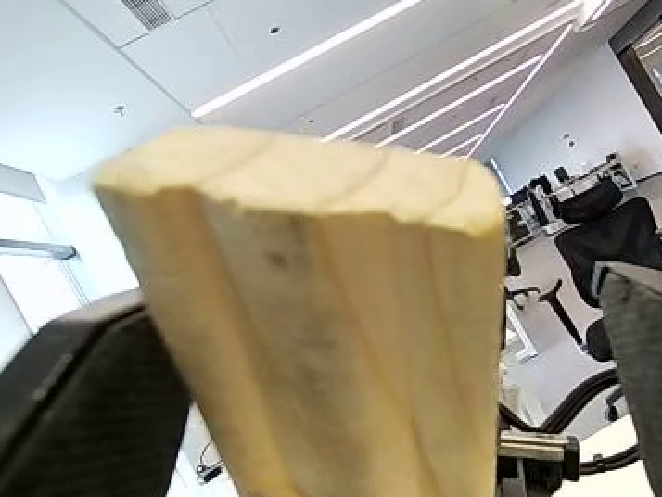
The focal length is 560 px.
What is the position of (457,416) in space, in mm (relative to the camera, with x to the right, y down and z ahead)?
(17, 22, 74)

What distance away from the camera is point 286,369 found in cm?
7.2

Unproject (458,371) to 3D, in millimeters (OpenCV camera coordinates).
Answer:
(16, 16, 71)

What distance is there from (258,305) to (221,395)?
0.053ft

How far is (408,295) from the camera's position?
6.5 centimetres

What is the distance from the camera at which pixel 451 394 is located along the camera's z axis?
0.237 feet

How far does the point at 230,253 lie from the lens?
65 mm

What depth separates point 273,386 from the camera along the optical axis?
2.90 inches

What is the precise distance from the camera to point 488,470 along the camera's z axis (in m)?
0.080

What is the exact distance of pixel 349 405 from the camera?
0.073m

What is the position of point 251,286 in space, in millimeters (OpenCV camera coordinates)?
(-9, 4, 66)

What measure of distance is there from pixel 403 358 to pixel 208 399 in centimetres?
2.6

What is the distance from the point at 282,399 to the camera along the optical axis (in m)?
0.074

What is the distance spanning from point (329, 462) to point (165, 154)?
45 mm

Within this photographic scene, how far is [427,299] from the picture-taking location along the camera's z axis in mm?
65

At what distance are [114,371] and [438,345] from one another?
39 millimetres

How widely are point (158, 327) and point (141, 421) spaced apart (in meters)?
0.013

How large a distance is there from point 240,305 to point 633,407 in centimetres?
6.6
